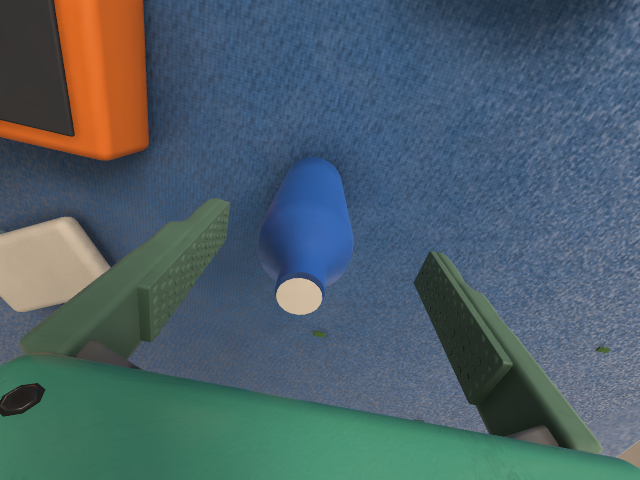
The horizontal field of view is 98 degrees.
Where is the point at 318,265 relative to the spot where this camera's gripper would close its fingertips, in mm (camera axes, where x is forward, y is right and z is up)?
(-18, -5, -9)

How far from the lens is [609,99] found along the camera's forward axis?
23.2cm

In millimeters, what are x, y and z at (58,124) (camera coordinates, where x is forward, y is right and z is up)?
(187, -177, 78)

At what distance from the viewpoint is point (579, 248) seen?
11.66 inches

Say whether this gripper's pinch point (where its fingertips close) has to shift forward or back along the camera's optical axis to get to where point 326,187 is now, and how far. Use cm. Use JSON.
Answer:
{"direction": "forward", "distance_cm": 3.2}

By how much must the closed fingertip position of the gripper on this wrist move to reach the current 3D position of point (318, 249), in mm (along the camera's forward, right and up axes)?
(-11, -5, -2)

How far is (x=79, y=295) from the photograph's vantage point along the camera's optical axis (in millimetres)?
67

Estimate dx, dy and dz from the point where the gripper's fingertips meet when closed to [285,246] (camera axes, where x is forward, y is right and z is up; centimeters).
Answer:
(-1.0, -2.1, 0.0)

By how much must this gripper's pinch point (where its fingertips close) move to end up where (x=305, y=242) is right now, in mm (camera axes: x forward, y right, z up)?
(-12, -11, 2)

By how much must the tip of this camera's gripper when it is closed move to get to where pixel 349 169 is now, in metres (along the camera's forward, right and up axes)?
(0.115, 0.024, 0.069)

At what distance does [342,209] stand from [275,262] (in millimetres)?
52

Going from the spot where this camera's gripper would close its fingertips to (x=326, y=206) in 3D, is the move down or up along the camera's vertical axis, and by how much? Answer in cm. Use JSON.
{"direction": "up", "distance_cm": 2.1}

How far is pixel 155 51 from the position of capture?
0.723ft

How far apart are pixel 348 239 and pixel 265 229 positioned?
0.146 ft

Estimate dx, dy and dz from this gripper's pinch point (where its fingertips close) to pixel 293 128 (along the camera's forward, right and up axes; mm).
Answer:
(99, -28, 102)

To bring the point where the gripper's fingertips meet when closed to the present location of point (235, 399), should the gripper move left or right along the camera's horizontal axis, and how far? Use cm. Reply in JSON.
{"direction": "left", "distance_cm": 1.7}

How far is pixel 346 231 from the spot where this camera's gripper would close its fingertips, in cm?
1.2

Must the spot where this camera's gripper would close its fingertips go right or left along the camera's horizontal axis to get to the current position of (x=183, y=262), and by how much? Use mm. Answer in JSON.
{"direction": "left", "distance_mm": 50}

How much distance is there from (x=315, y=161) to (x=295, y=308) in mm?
152

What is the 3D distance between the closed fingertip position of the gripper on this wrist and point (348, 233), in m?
0.013
